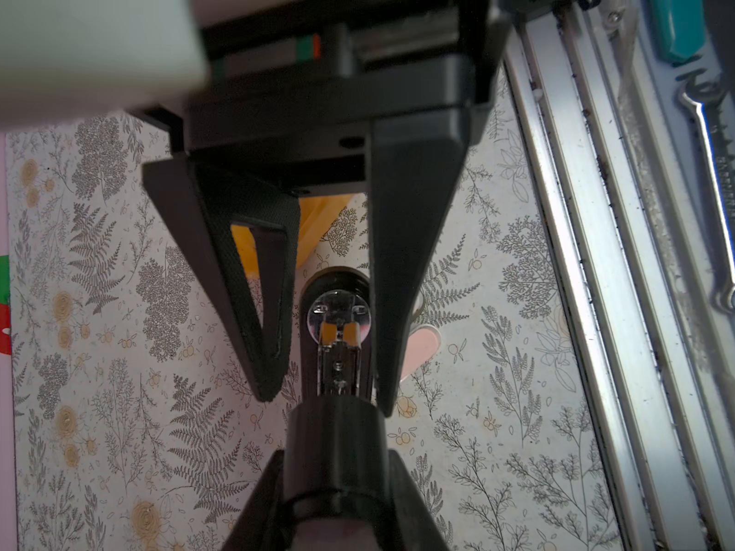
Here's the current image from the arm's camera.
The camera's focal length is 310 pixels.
Camera-to-spot at (x=117, y=173) range in centimeters?

39.2 centimeters

Judging from the image, how far is the spot at (x=633, y=53) from the spot at (x=117, y=173) in centimeters?

56.1 centimeters

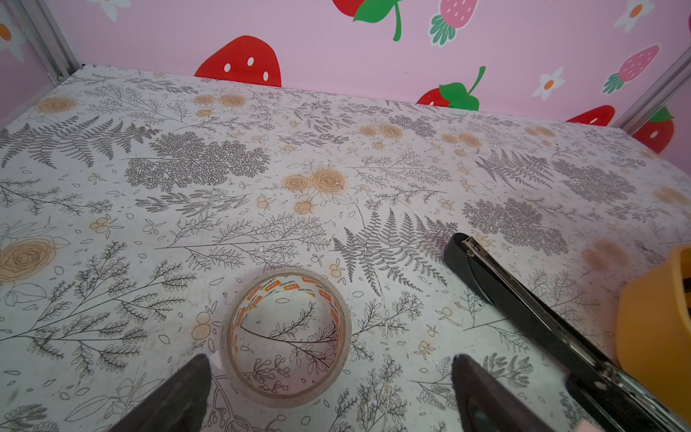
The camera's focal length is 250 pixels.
Camera-to-spot at (x=600, y=414) range in centimeters?

19.1 centimeters

Judging from the image, how far is the spot at (x=76, y=333) from the spot at (x=600, y=414) in centimeters?

38.8 centimeters

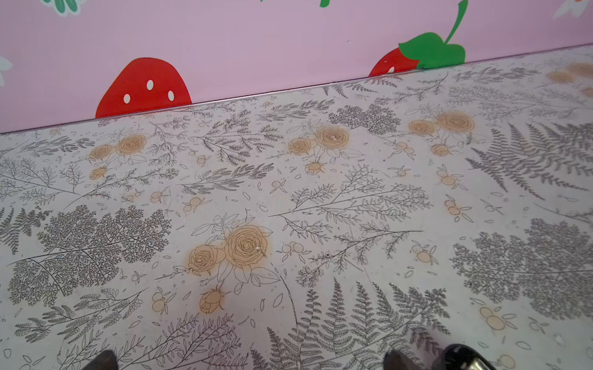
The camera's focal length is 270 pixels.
Camera-to-spot at (x=506, y=255) range in centimeters?

25.3 centimeters

Judging from the image, how far is the spot at (x=262, y=169) from the spot at (x=252, y=85) in centimeters?

18.2 centimeters

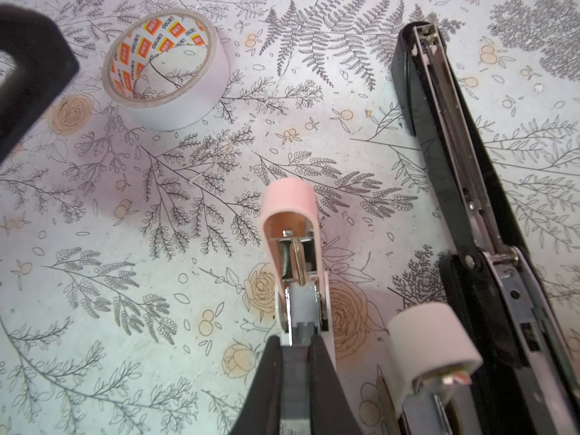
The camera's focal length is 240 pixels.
Camera-to-spot at (x=65, y=196) range in centimeters?

18.9 centimeters

Judging from the image, how far is the spot at (x=240, y=288) from the spot at (x=65, y=196) in centimeters?

15.5 centimeters

